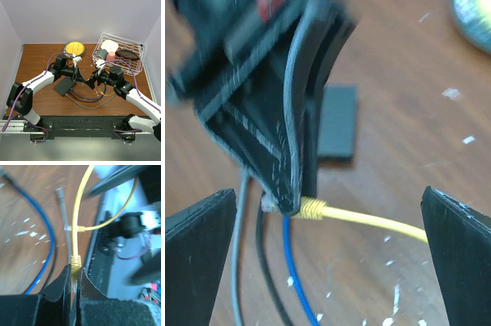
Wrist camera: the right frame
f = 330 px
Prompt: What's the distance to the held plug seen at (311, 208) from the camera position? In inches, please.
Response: The camera is 8.2 in from the held plug seen at (311, 208).

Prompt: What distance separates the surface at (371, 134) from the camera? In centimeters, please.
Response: 41.5 cm.

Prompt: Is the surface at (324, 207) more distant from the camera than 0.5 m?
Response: no

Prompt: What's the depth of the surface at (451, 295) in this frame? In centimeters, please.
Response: Close to 11.1 cm.

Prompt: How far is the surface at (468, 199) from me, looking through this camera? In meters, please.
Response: Depth: 0.368 m.

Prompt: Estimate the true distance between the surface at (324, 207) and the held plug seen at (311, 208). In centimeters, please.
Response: 0.8 cm or so.

